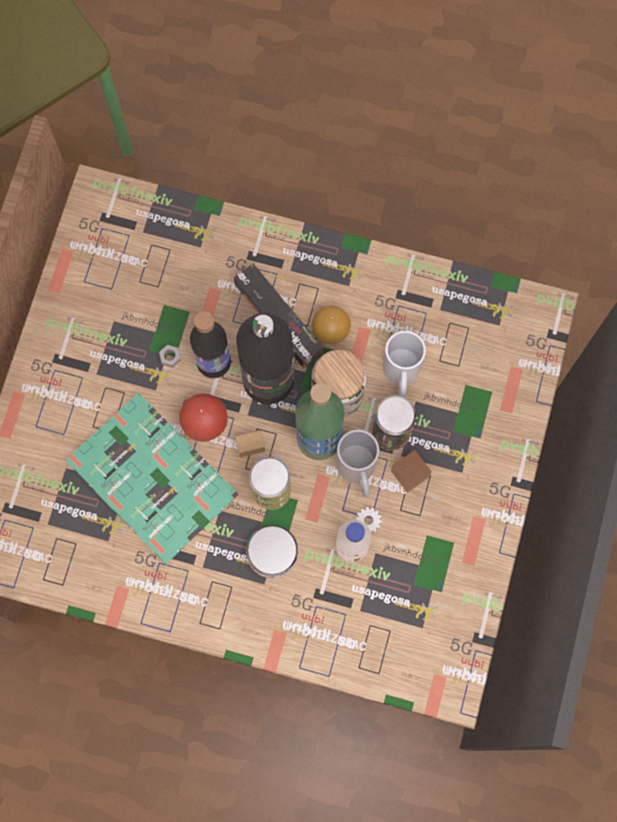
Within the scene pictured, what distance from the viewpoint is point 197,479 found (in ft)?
7.507

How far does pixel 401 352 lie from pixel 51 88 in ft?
3.431

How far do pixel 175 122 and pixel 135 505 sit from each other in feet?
4.532

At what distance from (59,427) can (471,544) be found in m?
0.723

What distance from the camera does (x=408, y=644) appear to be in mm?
2232

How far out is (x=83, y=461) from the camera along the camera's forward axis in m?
2.295

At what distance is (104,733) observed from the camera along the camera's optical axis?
2999mm

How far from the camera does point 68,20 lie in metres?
2.910

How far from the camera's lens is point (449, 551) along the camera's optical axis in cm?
227.0

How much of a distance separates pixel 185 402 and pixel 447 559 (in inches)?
20.01

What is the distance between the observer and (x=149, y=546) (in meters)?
2.262

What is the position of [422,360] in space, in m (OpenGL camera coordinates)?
(0.189, 0.083, -2.260)

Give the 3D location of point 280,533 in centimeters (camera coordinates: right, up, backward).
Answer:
(-4.5, -20.1, -224.1)

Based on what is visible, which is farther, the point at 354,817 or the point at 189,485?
the point at 354,817

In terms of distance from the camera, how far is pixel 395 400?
7.239 feet

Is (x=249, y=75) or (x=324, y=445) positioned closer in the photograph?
(x=324, y=445)

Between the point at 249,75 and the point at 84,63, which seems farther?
the point at 249,75

